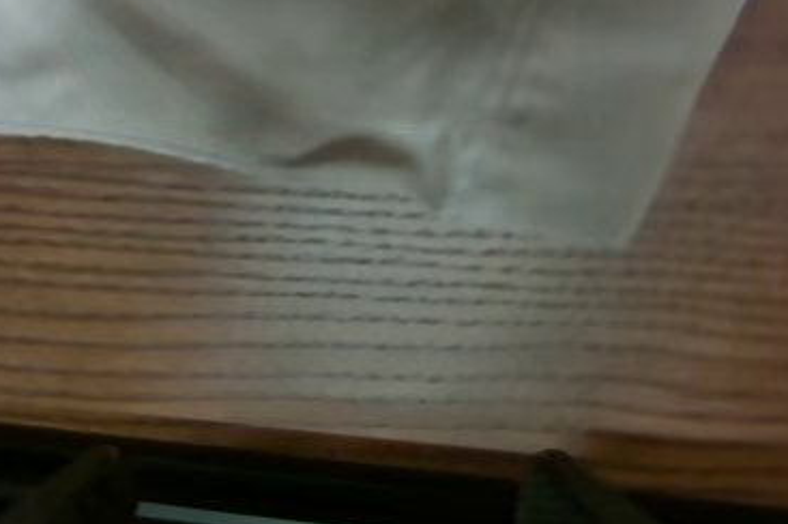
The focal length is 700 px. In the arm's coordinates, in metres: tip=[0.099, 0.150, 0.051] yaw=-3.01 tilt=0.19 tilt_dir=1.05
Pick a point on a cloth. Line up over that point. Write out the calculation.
Cloth: pixel (424, 20)
Going straight down, the gripper lands at: (361, 227)
Error right in the picture ≈ 0.010 m
Error up in the picture ≈ 0.046 m
Picture right, in the arm's axes = (cos(yaw), sin(yaw)) = (cos(-3.01), sin(-3.01)) = (-0.991, -0.131)
Picture up, in the arm's axes = (-sin(yaw), cos(yaw)) = (0.131, -0.991)
Move = error right * picture right + error up * picture up = 0.010 * (-0.991, -0.131) + 0.046 * (0.131, -0.991) = (-0.004, -0.047) m
Target = tip + move = (0.099, 0.150) + (-0.004, -0.047) = (0.095, 0.103) m
Length of the move = sqrt((-0.004)^2 + (-0.047)^2) = 0.047 m
Lined up before the move (within 0.02 m)? 0.047 >= 0.02, so no
